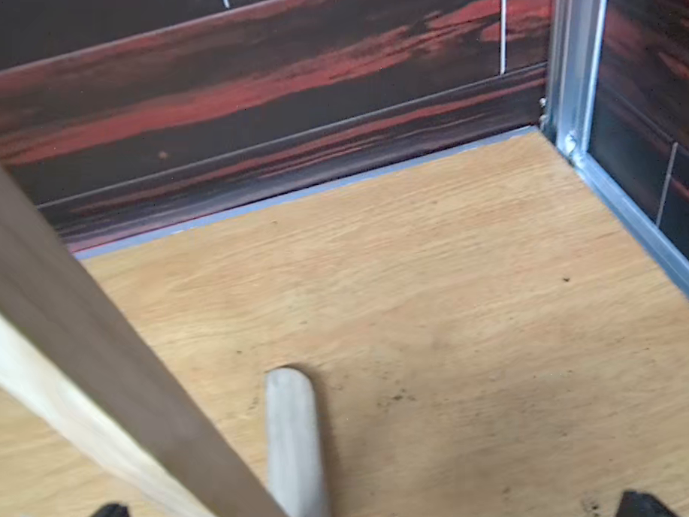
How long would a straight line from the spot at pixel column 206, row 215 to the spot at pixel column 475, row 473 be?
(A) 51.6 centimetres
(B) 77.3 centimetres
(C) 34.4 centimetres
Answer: C
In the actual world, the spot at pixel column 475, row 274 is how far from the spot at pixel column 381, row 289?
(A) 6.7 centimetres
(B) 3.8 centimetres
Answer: A
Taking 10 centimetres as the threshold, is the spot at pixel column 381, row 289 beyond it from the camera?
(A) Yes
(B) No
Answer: A
